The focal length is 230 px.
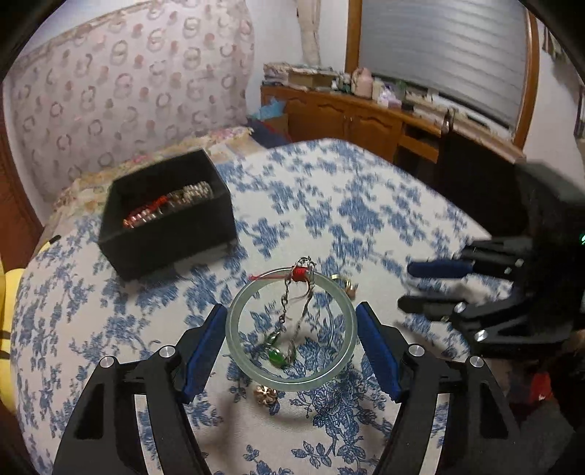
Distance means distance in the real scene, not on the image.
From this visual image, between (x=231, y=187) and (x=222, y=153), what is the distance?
90.2 cm

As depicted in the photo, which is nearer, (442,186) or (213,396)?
(213,396)

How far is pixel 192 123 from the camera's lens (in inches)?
66.10

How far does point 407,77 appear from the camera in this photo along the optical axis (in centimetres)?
115.6

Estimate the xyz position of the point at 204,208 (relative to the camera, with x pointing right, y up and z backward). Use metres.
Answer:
(-0.073, 0.034, -0.176)

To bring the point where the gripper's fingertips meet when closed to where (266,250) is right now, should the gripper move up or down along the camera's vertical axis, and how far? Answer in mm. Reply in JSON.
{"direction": "up", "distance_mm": 33}

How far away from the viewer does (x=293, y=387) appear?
3.89 inches

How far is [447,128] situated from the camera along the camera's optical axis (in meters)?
0.511

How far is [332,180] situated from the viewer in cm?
30.9

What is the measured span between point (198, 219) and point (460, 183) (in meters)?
0.771

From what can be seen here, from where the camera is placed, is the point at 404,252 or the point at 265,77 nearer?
the point at 404,252

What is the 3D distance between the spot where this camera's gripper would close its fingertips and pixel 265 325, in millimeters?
43

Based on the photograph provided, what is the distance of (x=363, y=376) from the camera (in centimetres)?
13.5

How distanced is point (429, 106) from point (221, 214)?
1.663m

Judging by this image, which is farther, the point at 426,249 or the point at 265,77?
the point at 265,77

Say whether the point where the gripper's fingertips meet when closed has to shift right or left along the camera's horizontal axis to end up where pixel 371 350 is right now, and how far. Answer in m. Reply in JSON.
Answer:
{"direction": "right", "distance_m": 0.036}

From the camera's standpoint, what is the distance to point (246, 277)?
0.624 feet

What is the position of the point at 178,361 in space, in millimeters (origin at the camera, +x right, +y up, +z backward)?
(-43, -42, -69)

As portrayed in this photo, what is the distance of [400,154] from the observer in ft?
3.835

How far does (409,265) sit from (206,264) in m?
0.184

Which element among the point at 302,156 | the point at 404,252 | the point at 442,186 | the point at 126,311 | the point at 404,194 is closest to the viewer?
the point at 126,311

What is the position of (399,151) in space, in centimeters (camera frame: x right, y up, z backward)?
(64.4, 58.5, -115.3)

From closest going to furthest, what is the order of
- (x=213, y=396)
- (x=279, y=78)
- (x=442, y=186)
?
(x=213, y=396), (x=442, y=186), (x=279, y=78)

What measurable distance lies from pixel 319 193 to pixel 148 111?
1970 millimetres

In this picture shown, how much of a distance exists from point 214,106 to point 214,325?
2.185 m

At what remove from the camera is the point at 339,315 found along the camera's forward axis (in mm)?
169

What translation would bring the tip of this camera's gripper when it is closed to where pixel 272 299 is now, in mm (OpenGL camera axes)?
(-16, -6, -47)
